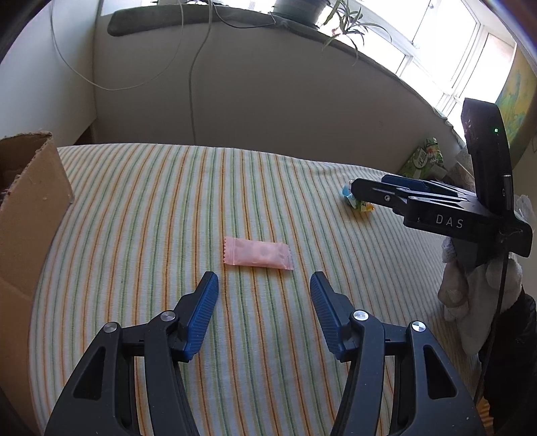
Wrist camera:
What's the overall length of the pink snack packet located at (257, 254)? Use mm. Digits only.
49
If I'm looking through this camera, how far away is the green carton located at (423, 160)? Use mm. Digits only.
649
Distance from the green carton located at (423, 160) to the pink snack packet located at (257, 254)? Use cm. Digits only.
89.1
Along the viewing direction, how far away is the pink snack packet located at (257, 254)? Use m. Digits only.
0.140
